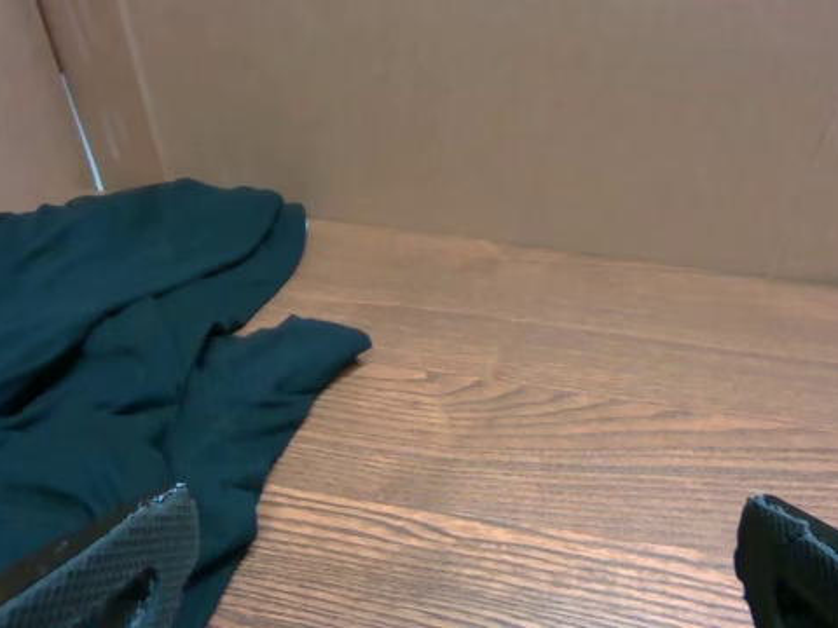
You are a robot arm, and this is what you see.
the black garment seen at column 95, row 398 side relative to gripper (left/right): left
TCP to the black garment along tool axis: 194 millimeters
